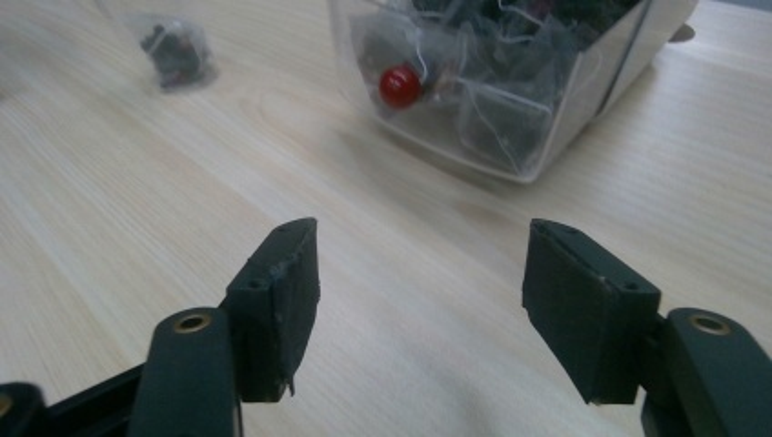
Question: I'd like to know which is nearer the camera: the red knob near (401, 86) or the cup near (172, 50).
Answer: the red knob

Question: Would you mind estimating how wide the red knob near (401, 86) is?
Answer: 1.6cm

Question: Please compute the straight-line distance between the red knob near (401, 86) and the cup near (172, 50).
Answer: 17.5cm

